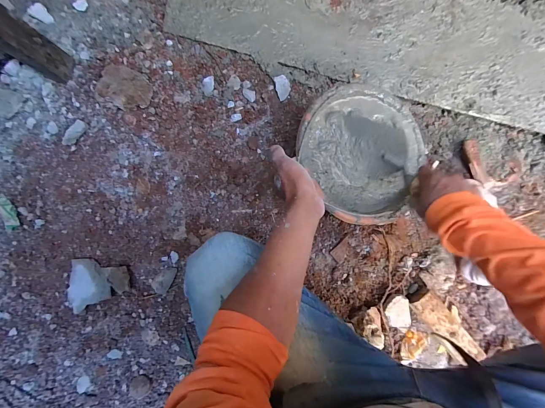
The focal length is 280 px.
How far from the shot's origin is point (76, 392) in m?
0.59

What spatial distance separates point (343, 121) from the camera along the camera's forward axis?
515 mm

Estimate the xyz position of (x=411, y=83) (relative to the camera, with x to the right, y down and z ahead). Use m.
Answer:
(0.330, -0.287, 0.663)

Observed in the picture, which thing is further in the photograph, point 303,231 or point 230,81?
point 230,81

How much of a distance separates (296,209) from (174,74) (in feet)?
1.54

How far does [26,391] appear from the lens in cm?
57.9

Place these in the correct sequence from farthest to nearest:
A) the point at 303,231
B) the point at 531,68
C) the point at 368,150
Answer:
the point at 531,68 > the point at 368,150 > the point at 303,231

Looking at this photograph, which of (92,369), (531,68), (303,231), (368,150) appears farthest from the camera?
(531,68)

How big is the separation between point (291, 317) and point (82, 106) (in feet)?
2.10

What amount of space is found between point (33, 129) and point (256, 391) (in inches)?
28.32

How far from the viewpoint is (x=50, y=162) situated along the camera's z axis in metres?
0.63

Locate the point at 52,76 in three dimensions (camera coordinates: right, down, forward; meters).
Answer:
(-0.471, -0.274, 0.597)

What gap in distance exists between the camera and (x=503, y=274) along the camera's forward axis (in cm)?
30.1

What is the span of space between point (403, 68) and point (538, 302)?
56.7cm

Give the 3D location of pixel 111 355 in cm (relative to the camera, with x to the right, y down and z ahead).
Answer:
(-35.2, 33.4, 61.2)

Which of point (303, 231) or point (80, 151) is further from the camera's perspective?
point (80, 151)

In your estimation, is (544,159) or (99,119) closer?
(99,119)

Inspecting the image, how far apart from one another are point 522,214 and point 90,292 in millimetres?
1038

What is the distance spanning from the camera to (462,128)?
694 millimetres

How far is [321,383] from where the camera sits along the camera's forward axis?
35.0 cm

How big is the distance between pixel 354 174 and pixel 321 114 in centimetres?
12.7

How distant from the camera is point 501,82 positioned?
0.67 m

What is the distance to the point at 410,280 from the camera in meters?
0.68
